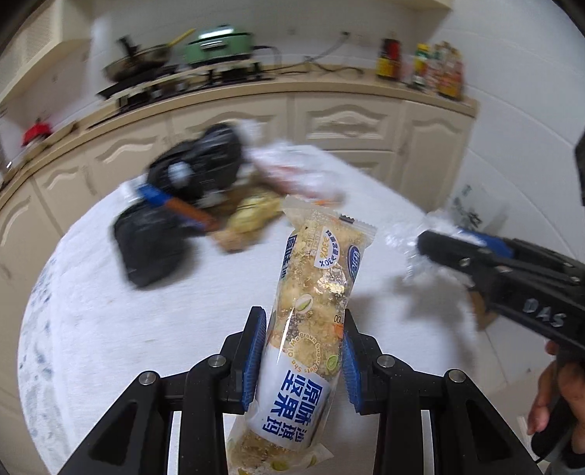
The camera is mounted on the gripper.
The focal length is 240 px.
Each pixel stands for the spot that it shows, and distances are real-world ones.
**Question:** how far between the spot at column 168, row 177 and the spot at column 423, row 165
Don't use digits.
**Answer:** nine hundred thirty-six millimetres

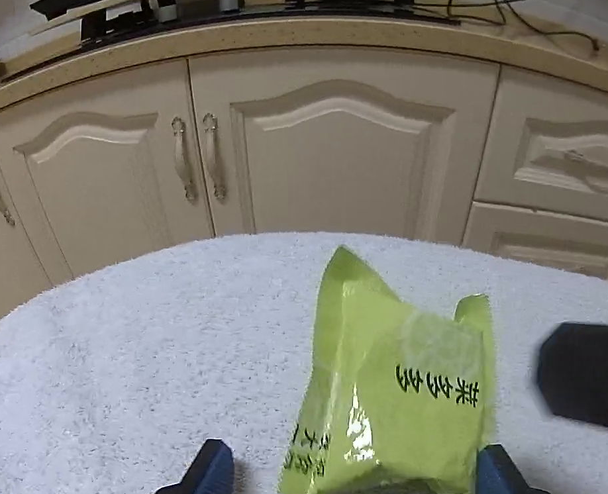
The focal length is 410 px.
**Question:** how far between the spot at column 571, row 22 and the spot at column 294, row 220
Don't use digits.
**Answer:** eight hundred ninety-seven millimetres

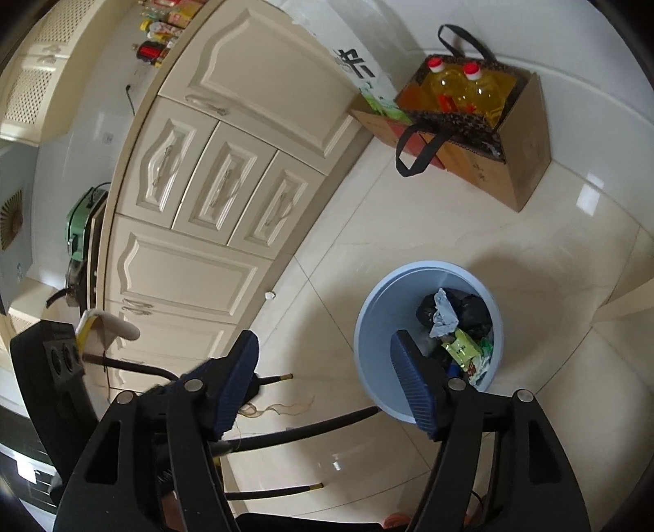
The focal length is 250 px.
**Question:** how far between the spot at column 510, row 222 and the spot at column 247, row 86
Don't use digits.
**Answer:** seven hundred forty-three millimetres

